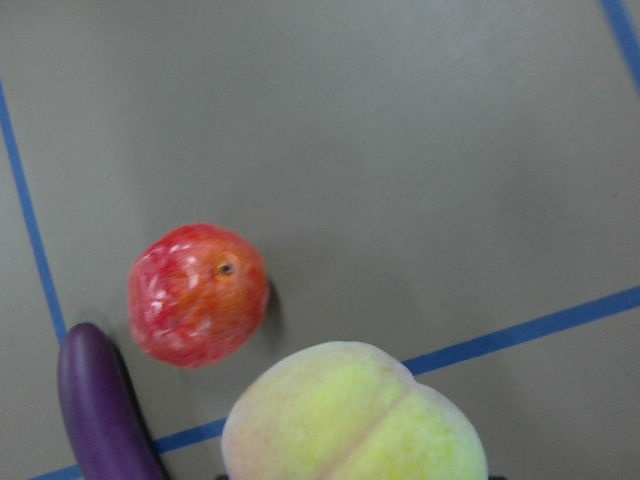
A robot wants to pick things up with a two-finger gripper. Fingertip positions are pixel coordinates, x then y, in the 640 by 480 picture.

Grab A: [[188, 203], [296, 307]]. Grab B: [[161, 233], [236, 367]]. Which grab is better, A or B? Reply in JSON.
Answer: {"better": "B", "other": "slips"}

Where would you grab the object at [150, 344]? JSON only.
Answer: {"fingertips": [[194, 213], [212, 375]]}

